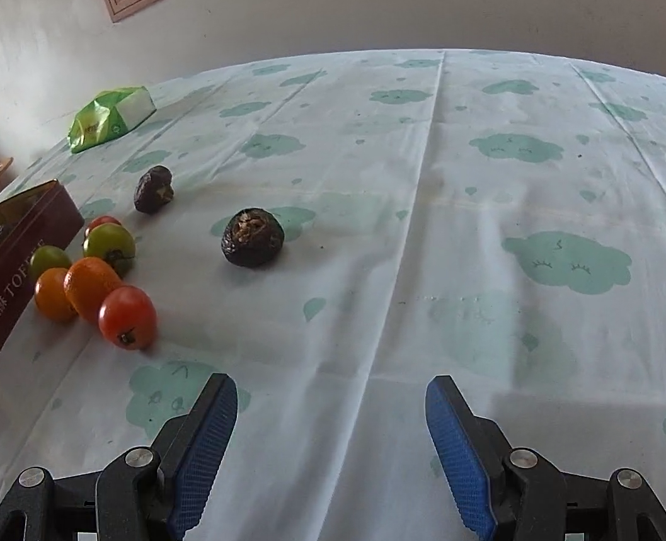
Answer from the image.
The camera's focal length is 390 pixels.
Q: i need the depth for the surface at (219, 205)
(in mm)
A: around 273 millimetres
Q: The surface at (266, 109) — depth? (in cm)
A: around 41 centimetres
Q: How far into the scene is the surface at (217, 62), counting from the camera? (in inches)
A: around 36 inches
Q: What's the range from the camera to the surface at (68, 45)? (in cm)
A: around 99 centimetres
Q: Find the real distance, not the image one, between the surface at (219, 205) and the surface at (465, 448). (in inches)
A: around 10 inches
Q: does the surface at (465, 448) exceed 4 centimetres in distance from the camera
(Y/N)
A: Y
